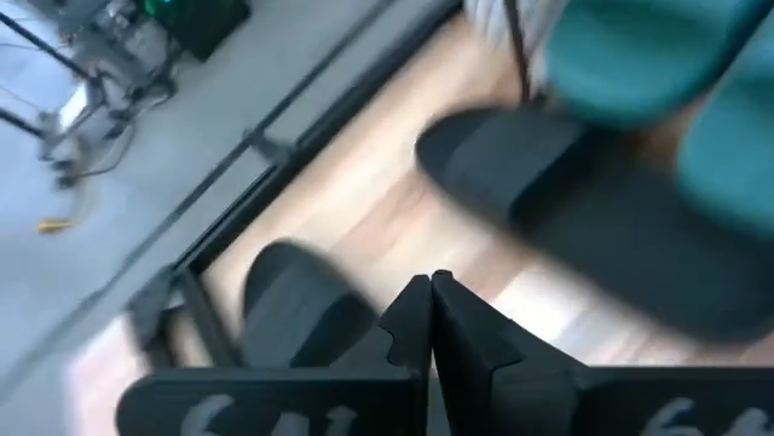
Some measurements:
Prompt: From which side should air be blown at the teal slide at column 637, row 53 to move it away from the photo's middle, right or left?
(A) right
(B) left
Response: (B)

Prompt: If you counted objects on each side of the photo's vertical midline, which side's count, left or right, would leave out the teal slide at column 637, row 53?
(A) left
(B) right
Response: (A)

